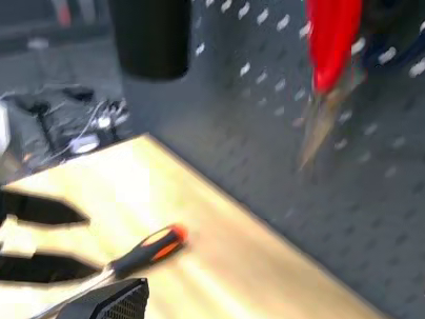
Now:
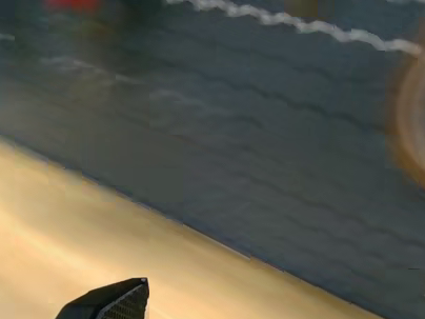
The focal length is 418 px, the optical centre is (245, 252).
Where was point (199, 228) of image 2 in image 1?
[370, 287]
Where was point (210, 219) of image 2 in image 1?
[387, 282]
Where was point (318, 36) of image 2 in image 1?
out of view
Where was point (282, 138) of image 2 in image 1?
out of view
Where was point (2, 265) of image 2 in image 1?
[171, 289]
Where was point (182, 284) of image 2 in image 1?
out of view
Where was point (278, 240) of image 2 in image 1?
out of view
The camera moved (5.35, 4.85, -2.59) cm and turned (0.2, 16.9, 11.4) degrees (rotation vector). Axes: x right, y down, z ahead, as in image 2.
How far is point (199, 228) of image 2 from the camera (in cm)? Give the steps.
In image 1: (370, 287)
Lens distortion: small
With the camera's turn undone = (370, 287) rotated by (-0.2, -16.9, -11.4) degrees = (248, 275)
Shift in x = 248 - 199 = 49 px
Pixels from centre = 248 - 245 = 3 px
Depth = (focal length * move right - pixels from centre * move ahead) / shift = (418 * 5.35 - 3 * (-2.59)) / 49 = (2236.3 - (-7.77)) / 49 = 2244.07 / 49 = 45.8 cm
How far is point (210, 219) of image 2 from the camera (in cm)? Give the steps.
In image 1: (387, 282)
Lens distortion: small
With the camera's turn undone = (387, 282) rotated by (-0.2, -16.9, -11.4) degrees = (262, 267)
Shift in x = 262 - 210 = 52 px
Pixels from centre = 262 - 245 = 17 px
Depth = (focal length * move right - pixels from centre * move ahead) / shift = (418 * 5.35 - 17 * (-2.59)) / 52 = (2236.3 - (-44.03)) / 52 = 2280.33 / 52 = 43.9 cm
